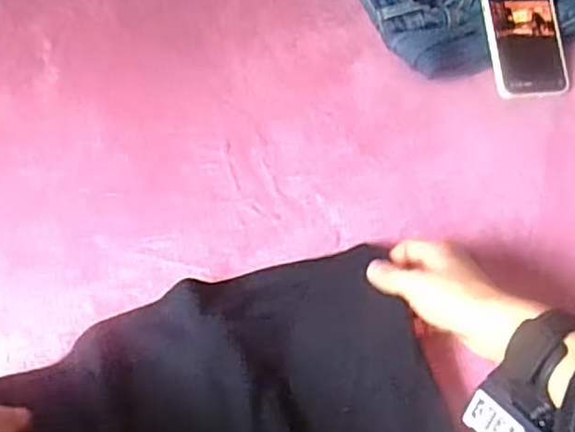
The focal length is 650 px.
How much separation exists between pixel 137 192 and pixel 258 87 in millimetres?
166

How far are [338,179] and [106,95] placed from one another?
9.62 inches

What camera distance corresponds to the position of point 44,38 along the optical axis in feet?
2.270

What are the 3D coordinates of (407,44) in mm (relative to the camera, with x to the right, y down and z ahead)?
(125, -177, 655)

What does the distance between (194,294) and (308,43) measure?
323 mm

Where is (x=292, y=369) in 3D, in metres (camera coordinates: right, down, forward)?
(0.004, 0.113, 0.487)

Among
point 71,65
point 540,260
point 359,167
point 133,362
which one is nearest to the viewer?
point 133,362

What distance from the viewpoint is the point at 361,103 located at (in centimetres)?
65.1

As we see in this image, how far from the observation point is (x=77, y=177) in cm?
60.0

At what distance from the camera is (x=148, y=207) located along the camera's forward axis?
0.582 metres

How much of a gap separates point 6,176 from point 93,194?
8.0 centimetres

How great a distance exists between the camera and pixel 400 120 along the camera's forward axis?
2.090 feet

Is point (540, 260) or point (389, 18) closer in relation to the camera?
point (540, 260)

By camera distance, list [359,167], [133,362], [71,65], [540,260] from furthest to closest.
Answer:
[71,65]
[359,167]
[540,260]
[133,362]

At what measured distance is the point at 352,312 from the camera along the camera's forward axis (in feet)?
1.653

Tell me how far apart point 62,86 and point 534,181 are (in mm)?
468

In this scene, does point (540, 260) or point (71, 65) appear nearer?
point (540, 260)

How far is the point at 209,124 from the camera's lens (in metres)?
0.635

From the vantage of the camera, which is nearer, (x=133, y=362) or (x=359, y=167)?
(x=133, y=362)

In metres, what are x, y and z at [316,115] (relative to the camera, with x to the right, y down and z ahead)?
(0.029, -0.101, 0.645)

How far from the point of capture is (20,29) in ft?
2.302

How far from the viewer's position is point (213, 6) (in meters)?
0.721

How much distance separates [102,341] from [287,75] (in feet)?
1.067
